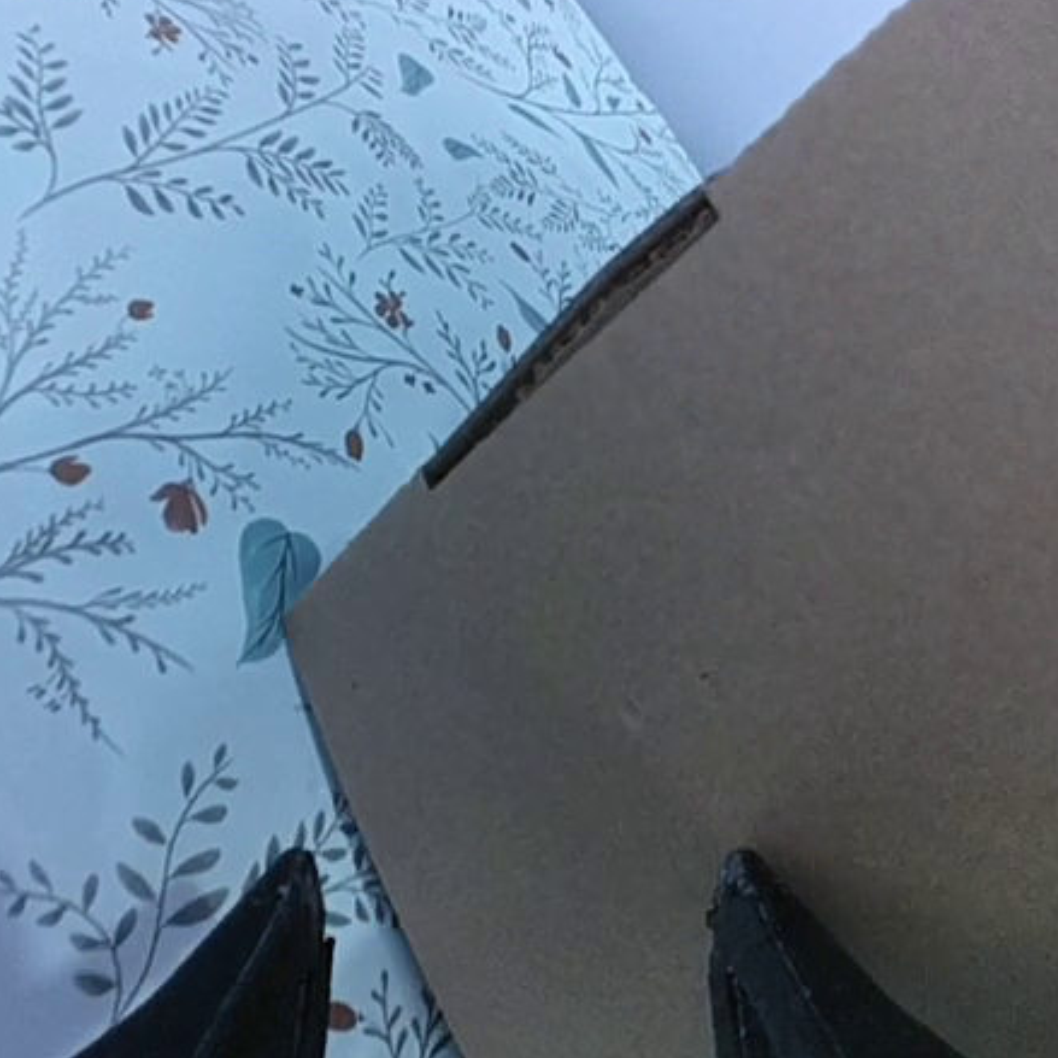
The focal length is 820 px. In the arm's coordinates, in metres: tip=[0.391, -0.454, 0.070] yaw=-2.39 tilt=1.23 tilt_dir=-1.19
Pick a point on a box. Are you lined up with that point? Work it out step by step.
Box: at (876, 569)
Spot straight below the gripper: (262, 913)
Gap right in the picture ≈ -0.003 m
Gap up in the picture ≈ 0.025 m
Picture right, in the arm's axes = (cos(yaw), sin(yaw)) = (cos(-2.39), sin(-2.39)) = (-0.731, -0.683)
Picture up, in the arm's axes = (-sin(yaw), cos(yaw)) = (0.683, -0.731)
Move = gap right × picture right + gap up × picture up = -0.003 × (-0.731, -0.683) + 0.025 × (0.683, -0.731) = (0.019, -0.016) m
Goal = tip + move = (0.391, -0.454) + (0.019, -0.016) = (0.410, -0.470) m
Distance to move = √(0.019² + (-0.016)²) = 0.025 m
Lined up (within 0.02 m)? 0.025 ≥ 0.02, so no
